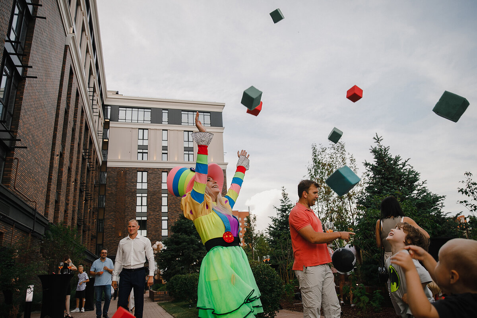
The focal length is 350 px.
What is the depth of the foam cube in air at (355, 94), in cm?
625.0
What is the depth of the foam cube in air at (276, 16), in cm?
568.4
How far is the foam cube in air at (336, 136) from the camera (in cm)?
604.7
